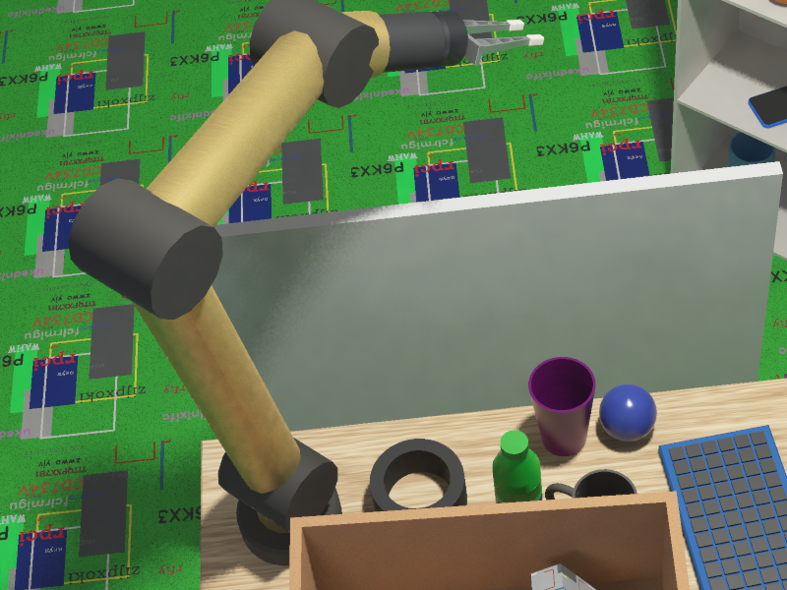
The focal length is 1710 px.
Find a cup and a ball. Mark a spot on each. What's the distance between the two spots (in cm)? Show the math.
Cup: at (563, 393), depth ~ 198.2 cm
Ball: at (628, 412), depth ~ 194.3 cm
Offset across the image ~ 7.3 cm
Depth offset = 198.2 - 194.3 = 3.9 cm
Straight-line distance = sqrt(offset across the image**2 + depth offset**2) = sqrt(7.3**2 + 3.9**2) = 8.3 cm
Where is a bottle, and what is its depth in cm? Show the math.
Position in the image: (516, 470)
Edges: (492, 467), (539, 464)
Size in the image = sqrt((539 - 492)**2 + (467 - 464)**2) = 47 px
Real size ~ 5.1 cm
Distance = focal length * real size / size in the image = 1710 * 5.1 / 47 = 185.6 cm
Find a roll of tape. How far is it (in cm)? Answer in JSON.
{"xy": [416, 461], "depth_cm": 197.7}
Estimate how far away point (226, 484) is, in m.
1.883
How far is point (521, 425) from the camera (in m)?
2.020
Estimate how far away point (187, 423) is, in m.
2.969
